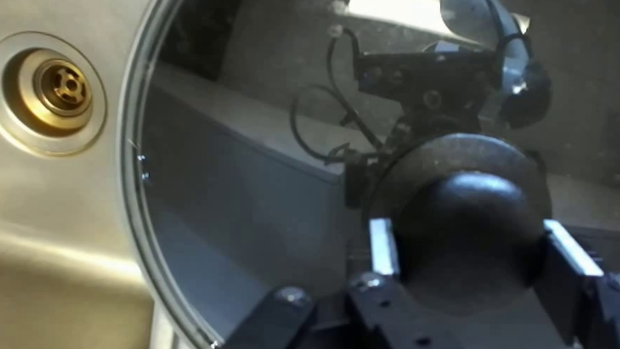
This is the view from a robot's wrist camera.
How much deeper does the point at <231, 313> sit in the image than the point at <511, 153>? Answer in a sentence.
From the viewpoint, the point at <231, 313> is farther than the point at <511, 153> by approximately 2.4 inches.

depth from camera for the point at <65, 215>
Answer in a sentence.
The estimated depth of the point at <65, 215> from the camera is 23.2 inches.

So how far away from us is the point at <463, 150> in this picture? Answer in a sentence.
By my estimate, the point at <463, 150> is 6.1 inches from the camera.

What's the camera's distance to the point at <354, 27>? Answer in a sentence.
From where the picture was taken, the point at <354, 27> is about 7.4 inches away.

i need the depth for the point at <251, 225>
Answer in a sentence.
Measured from the camera, the point at <251, 225> is 8.4 inches away.

How far is the point at <101, 12> from where the picture was taken? Answer in a sentence.
The camera sees the point at <101, 12> at a depth of 20.5 inches.

